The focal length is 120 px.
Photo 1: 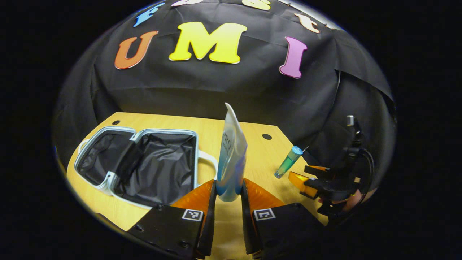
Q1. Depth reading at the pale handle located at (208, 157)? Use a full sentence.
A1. Along the camera's viewing axis, the pale handle located at (208, 157) is 33.6cm out.

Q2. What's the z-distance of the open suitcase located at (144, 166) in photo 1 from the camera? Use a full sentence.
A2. The distance from the camera to the open suitcase located at (144, 166) in photo 1 is 26.4cm.

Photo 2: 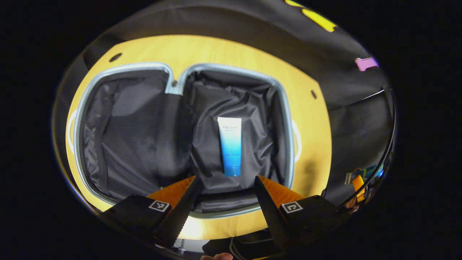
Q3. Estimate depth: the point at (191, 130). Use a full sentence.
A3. The range from the camera to the point at (191, 130) is 20.7cm.

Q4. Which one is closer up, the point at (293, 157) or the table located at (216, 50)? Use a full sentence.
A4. Comparing the point at (293, 157) and the table located at (216, 50), the smaller distance from the camera belongs to the point at (293, 157).

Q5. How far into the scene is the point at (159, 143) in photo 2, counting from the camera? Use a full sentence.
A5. From where the picture was taken, the point at (159, 143) in photo 2 is about 14.0cm away.

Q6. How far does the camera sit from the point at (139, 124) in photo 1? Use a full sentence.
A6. The camera is separated from the point at (139, 124) in photo 1 by 44.5cm.

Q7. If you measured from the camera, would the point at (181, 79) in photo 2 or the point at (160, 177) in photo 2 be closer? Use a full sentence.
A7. Of the point at (181, 79) in photo 2 and the point at (160, 177) in photo 2, the shallower in depth is the point at (160, 177) in photo 2.

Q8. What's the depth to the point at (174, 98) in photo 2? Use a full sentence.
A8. Looking through the camera, the point at (174, 98) in photo 2 is about 15.3cm away.

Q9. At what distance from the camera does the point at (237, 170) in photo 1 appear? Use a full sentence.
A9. The camera sees the point at (237, 170) in photo 1 at a depth of 9.5cm.

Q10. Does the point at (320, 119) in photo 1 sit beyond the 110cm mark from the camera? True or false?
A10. False

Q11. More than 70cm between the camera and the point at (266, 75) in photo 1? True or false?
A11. False

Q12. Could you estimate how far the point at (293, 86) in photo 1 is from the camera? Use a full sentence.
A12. The image puts the point at (293, 86) in photo 1 at a depth of 53.1cm.

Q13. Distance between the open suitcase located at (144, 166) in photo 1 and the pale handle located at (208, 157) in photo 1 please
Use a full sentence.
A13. Measured point to point, the open suitcase located at (144, 166) in photo 1 and the pale handle located at (208, 157) in photo 1 are 21.0cm apart.

